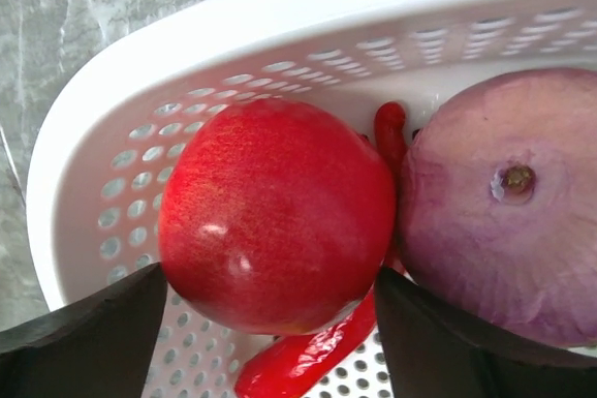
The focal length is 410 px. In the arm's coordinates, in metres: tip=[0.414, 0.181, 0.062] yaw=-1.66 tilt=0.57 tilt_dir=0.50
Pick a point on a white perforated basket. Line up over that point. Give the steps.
White perforated basket: at (346, 46)
Spot straight below the gripper: (267, 274)
Offset right in the image ≈ 0.030 m
Offset up in the image ≈ 0.077 m
Image right, in the arm's axes = (cos(yaw), sin(yaw)) = (cos(-1.66), sin(-1.66)) = (-0.089, -0.996)
Image up, in the arm's axes = (-sin(yaw), cos(yaw)) = (0.996, -0.089)
Move = offset right × image right + offset up × image up = 0.030 × (-0.089, -0.996) + 0.077 × (0.996, -0.089) = (0.074, -0.037) m
New position = tip + move = (0.414, 0.181) + (0.074, -0.037) = (0.488, 0.144) m
Length of the move = √(0.074² + (-0.037)²) = 0.083 m
Lined up before the move (within 0.02 m)? 0.083 ≥ 0.02, so no
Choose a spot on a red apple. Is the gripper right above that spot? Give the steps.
Red apple: at (277, 215)
Spot straight below the gripper: (267, 274)
Offset right in the image ≈ 0.015 m
Offset up in the image ≈ 0.035 m
Image right, in the arm's axes = (cos(yaw), sin(yaw)) = (cos(-1.66), sin(-1.66)) = (-0.089, -0.996)
Image up, in the arm's axes = (-sin(yaw), cos(yaw)) = (0.996, -0.089)
Move = offset right × image right + offset up × image up = 0.015 × (-0.089, -0.996) + 0.035 × (0.996, -0.089) = (0.034, -0.018) m
New position = tip + move = (0.414, 0.181) + (0.034, -0.018) = (0.448, 0.163) m
Length of the move = √(0.034² + (-0.018)²) = 0.038 m
Lined up (within 0.02 m)? 0.038 ≥ 0.02, so no
